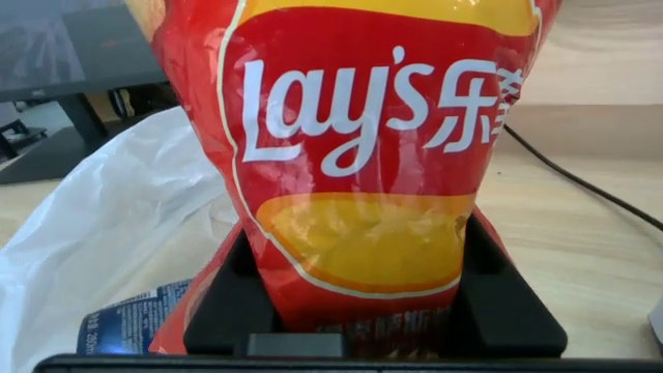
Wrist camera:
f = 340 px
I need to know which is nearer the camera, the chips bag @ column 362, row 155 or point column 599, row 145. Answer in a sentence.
The nearer to the camera, of the chips bag @ column 362, row 155 and point column 599, row 145, is the chips bag @ column 362, row 155.
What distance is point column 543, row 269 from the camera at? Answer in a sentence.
The distance from the camera to point column 543, row 269 comes out to 24.8 cm.
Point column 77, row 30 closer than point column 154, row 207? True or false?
false
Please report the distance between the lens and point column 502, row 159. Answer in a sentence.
From the lens, point column 502, row 159 is about 36.9 cm away.
